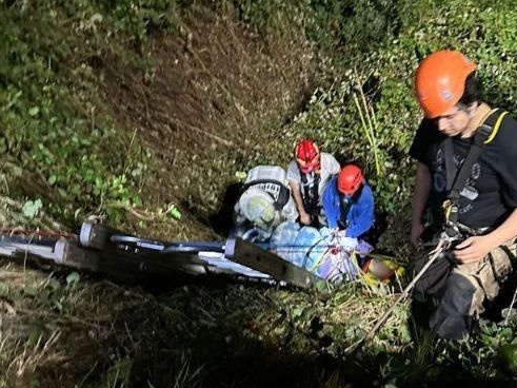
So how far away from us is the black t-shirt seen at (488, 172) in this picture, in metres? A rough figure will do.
3.48 metres
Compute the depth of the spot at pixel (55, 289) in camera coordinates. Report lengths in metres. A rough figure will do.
3.25 metres
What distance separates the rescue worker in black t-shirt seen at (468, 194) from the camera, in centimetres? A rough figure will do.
354 centimetres
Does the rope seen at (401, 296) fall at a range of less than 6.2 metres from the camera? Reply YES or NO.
YES
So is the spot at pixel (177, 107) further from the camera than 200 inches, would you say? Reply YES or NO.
NO
